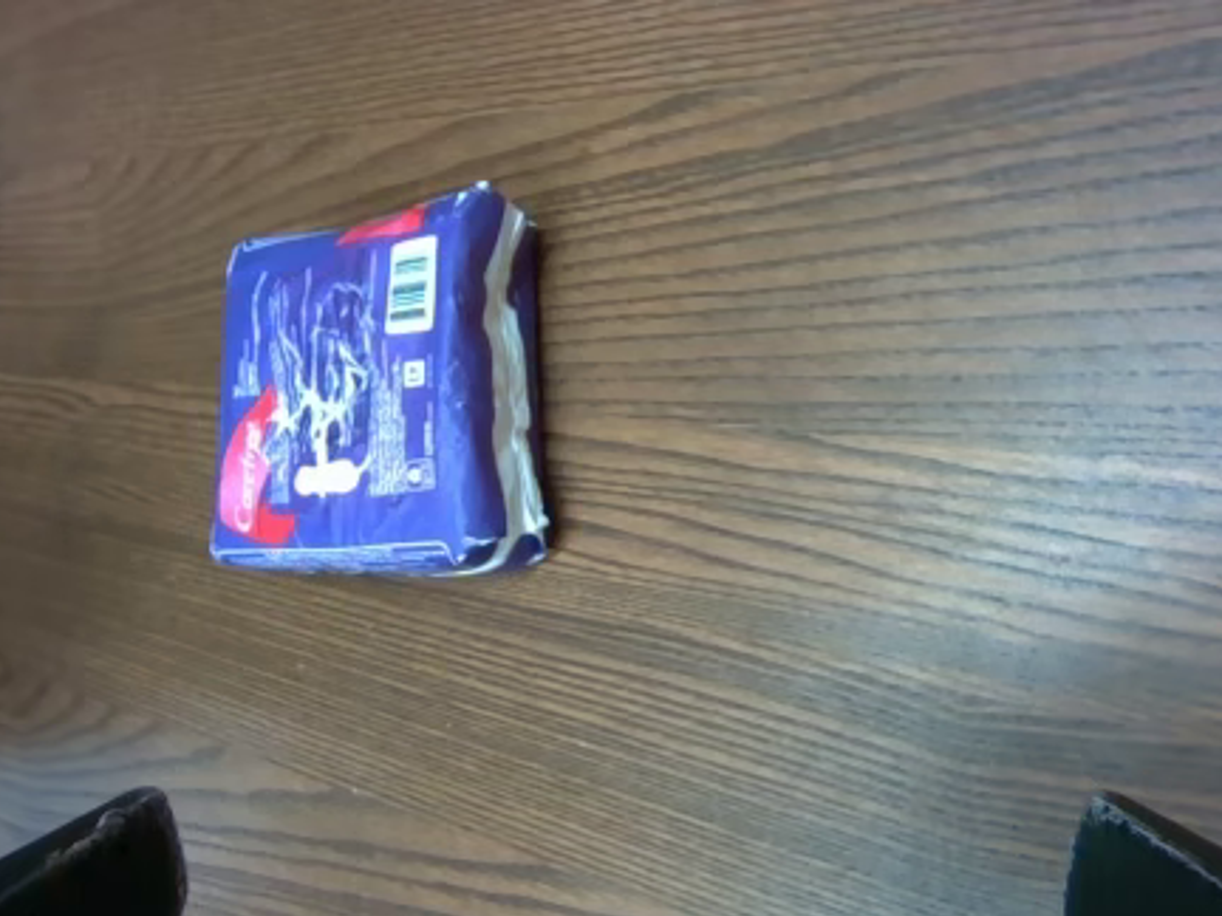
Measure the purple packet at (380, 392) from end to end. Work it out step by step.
True span ≈ 12.0 cm
Endpoints: (380, 221), (380, 569)
Apparent span = 569 - 221 = 348 px
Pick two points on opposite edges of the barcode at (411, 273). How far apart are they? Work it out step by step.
True span ≈ 3.3 cm
Endpoints: (408, 333), (413, 240)
Apparent span = √((413 - 408)² + (333 - 240)²) = 93 px
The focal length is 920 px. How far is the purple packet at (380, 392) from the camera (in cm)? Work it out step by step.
Depth = focal length × true span / apparent span = 920 × 12.0 / 348 = 31.7 cm
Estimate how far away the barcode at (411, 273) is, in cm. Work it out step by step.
Depth = focal length × true span / apparent span = 920 × 3.3 / 93 = 32.6 cm
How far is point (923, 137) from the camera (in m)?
0.29
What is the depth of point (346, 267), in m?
0.32
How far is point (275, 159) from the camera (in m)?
0.43
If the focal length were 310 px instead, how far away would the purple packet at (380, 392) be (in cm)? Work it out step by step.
Depth = focal length × true span / apparent span = 310 × 12.0 / 348 = 10.7 cm
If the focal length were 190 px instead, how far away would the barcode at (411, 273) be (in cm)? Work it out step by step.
Depth = focal length × true span / apparent span = 190 × 3.3 / 93 = 6.7 cm
